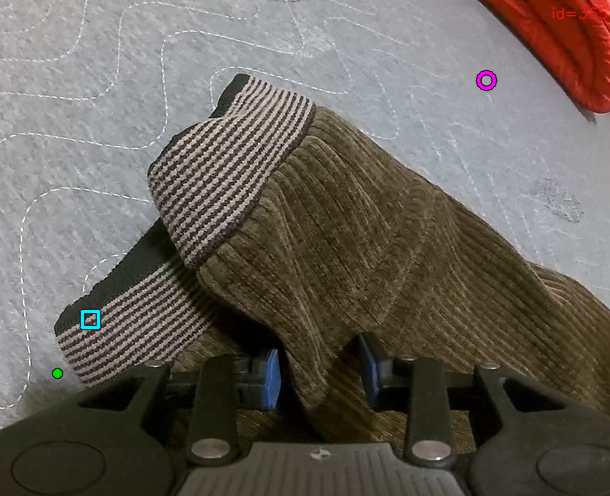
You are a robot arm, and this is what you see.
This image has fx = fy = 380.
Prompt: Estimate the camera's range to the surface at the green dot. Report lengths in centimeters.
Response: 13.9 cm

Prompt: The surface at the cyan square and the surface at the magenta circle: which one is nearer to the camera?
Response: The surface at the cyan square

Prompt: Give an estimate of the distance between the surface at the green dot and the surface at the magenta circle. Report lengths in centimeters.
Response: 54.2 cm

